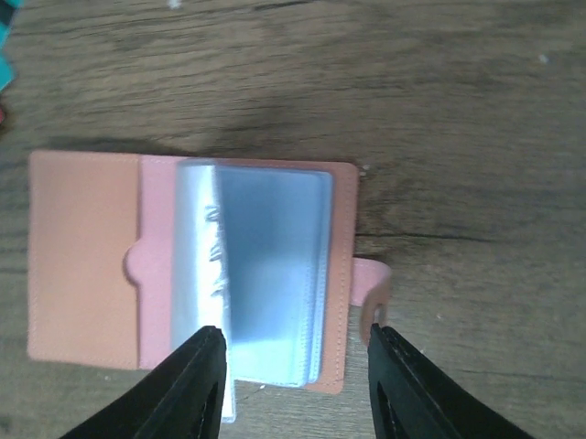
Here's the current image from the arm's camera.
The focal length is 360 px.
1. How far is point (515,315) from where the picture was taken (inches)? Answer in a sentence.
The image puts point (515,315) at a depth of 5.9 in.
2. What distance is point (34,296) from the camera at (inches)? Answer in a sentence.
The distance between the lens and point (34,296) is 7.0 in.
3. Taking point (560,160) as the closer one, how much farther is point (94,361) (inches)? Answer in a sentence.
The front-to-back separation from point (560,160) back to point (94,361) is 1.4 in.
4. Report the depth value at point (70,81). [inches] Answer in a sentence.
From where the picture was taken, point (70,81) is about 7.1 in away.
5. Between point (560,160) and point (34,296), how far is it (inches)? Answer in a sentence.
The distance from point (34,296) to point (560,160) is 9.7 in.
6. Taking point (377,364) as the reference, how far behind it is point (373,92) in depth (inches)? Answer in a sentence.
Behind point (377,364), at a greater camera distance, sits point (373,92), by 2.5 in.
7. Between point (515,315) and point (94,361), what's the distance (inches)? Answer in a sentence.
The real-world distance between point (515,315) and point (94,361) is approximately 7.8 in.
